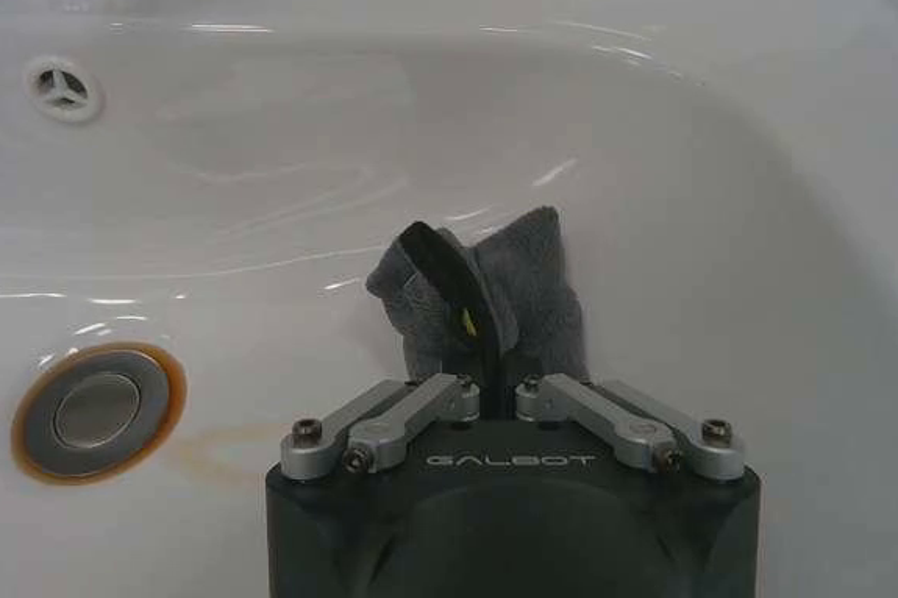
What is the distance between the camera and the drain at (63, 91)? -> 24.9 centimeters from the camera.
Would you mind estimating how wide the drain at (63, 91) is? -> 2.9 centimeters wide.
